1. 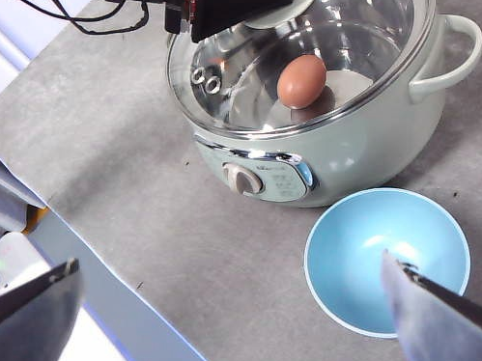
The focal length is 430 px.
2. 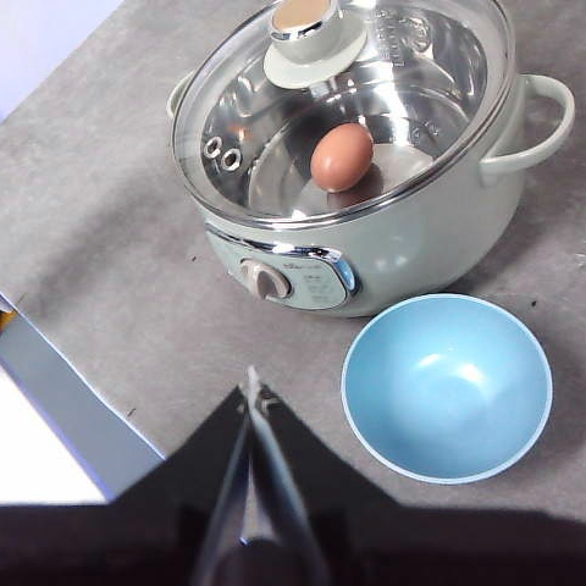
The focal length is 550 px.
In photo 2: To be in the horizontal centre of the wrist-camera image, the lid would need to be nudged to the left.
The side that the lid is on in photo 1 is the right.
